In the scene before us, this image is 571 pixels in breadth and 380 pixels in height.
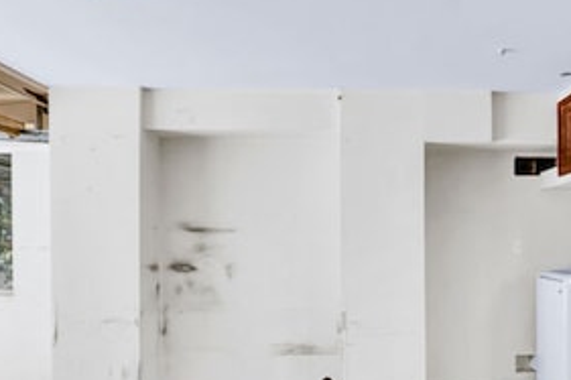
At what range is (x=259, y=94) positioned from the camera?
5.00 metres

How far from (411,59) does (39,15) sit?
2062mm

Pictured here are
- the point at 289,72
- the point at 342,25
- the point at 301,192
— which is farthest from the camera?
the point at 301,192

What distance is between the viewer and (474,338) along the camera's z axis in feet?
16.5

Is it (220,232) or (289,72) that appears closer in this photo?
(289,72)

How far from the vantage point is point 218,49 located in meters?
3.99

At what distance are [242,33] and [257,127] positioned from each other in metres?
1.40

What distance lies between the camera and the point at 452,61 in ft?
12.8

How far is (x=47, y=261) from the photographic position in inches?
222

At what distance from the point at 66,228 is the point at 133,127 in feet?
3.01

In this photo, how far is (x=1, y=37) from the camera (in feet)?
13.1

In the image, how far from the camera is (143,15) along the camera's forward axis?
347cm

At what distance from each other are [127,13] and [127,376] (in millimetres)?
2771

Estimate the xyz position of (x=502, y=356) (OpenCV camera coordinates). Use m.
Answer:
(1.86, 1.43, 4.98)

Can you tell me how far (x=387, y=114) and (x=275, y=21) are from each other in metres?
1.57

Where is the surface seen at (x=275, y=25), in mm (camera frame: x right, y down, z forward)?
(-28, -885, 3489)

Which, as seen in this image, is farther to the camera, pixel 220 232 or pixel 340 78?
pixel 220 232

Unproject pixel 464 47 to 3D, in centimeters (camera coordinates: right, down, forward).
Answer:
(108, -85, 362)

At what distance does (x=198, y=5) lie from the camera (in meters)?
3.27

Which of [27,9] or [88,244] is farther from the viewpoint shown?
[88,244]

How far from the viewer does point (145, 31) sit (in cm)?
373

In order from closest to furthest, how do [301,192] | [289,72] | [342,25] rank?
[342,25] → [289,72] → [301,192]

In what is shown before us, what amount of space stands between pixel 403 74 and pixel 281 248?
1.86m
